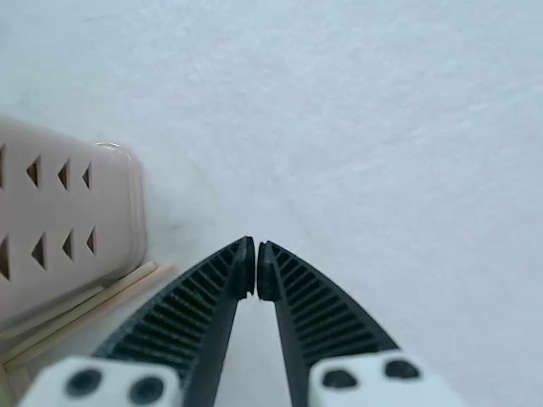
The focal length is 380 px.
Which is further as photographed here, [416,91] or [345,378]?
[416,91]

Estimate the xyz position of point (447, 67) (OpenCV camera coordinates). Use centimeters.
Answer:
(9.1, -6.6, 19.6)

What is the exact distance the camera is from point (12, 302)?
0.12m

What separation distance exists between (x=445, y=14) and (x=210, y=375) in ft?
0.65

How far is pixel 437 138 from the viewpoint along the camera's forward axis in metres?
0.20

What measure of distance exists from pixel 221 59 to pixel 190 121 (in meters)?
0.04

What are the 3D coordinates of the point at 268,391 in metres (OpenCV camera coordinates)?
(0.001, 0.101, 0.202)

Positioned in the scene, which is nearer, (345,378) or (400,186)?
(345,378)

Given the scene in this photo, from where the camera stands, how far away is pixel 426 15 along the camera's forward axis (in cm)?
19.7

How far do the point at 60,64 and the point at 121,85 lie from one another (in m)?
0.04

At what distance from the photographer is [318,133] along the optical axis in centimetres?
20.2

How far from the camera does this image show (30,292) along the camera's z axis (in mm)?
127

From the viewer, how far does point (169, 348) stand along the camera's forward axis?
88mm

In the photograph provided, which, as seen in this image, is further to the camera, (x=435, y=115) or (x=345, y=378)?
(x=435, y=115)

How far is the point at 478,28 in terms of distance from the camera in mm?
194

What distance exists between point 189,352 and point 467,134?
17.3cm

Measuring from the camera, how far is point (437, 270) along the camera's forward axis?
0.20 meters

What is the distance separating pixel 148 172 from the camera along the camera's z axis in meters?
0.21

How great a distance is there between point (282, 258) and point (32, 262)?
0.08m

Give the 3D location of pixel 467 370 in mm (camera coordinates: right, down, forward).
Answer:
(100, 86, 193)

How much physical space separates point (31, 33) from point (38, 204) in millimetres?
140
